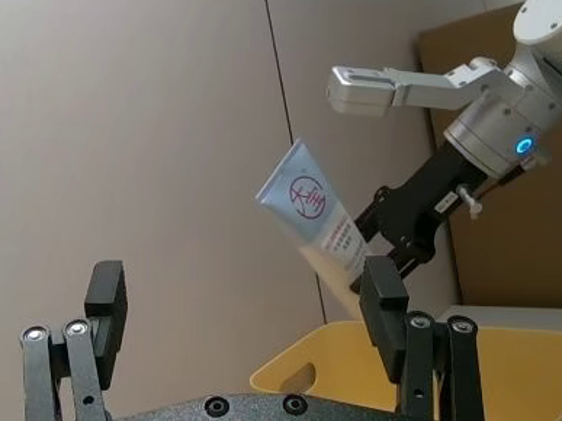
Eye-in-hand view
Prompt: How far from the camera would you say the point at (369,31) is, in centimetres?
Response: About 93.2cm

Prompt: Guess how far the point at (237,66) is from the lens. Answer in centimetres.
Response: About 65.1cm

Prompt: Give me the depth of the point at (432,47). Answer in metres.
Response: About 1.048m

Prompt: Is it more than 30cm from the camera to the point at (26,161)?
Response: Yes

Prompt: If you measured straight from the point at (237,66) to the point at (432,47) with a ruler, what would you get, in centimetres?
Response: About 52.9cm

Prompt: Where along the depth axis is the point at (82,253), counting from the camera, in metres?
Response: About 0.465m

